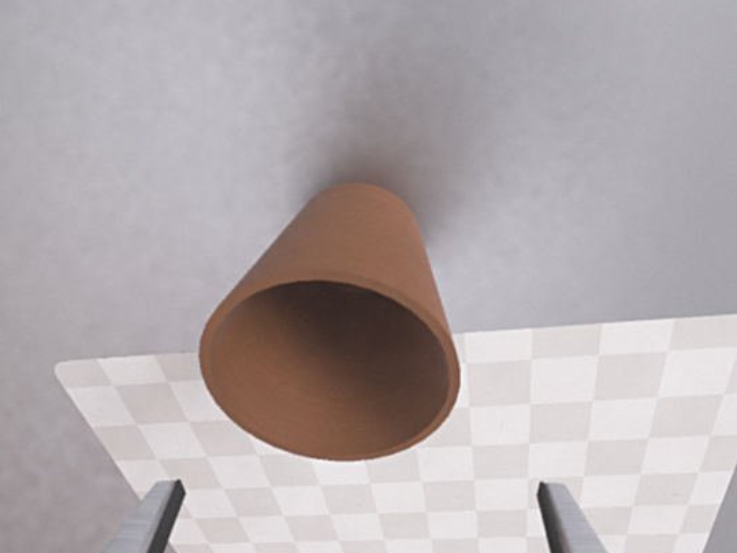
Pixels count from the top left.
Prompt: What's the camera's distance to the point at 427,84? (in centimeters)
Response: around 17.3 cm

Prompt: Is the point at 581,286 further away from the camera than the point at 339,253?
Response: yep

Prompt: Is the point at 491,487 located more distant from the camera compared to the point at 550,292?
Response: yep

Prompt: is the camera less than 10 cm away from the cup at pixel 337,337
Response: nope

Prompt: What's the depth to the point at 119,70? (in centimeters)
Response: around 18.0 cm

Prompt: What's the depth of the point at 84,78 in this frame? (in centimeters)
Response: around 18.2 cm

